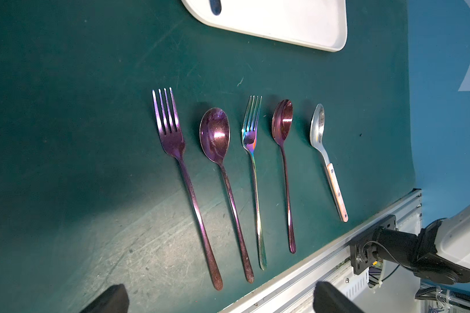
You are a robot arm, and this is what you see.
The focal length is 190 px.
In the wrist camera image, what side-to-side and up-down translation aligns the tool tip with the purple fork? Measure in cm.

5.0 left, 2.6 up

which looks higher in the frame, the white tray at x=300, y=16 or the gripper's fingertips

The white tray at x=300, y=16.

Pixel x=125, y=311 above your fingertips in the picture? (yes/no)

No.

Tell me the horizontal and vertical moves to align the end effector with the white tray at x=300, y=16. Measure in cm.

11.5 right, 14.7 up

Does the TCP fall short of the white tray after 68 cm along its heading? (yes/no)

No.

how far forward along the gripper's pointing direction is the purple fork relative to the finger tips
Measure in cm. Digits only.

12.4

